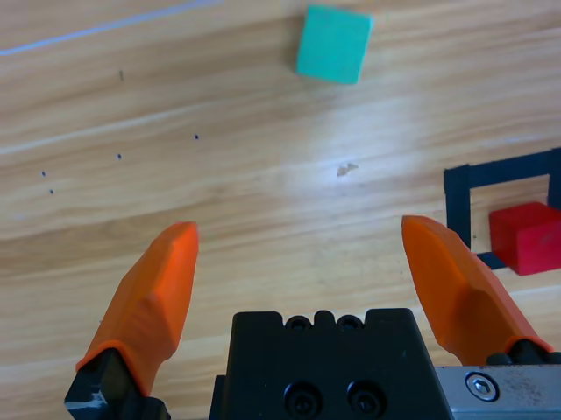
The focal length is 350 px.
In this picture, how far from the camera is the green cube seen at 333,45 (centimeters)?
21.0
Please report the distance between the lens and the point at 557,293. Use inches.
12.4
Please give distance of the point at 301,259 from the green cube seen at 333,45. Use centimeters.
17.7
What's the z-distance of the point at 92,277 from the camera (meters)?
0.325
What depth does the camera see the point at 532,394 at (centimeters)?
6.7
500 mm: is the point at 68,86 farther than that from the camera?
No
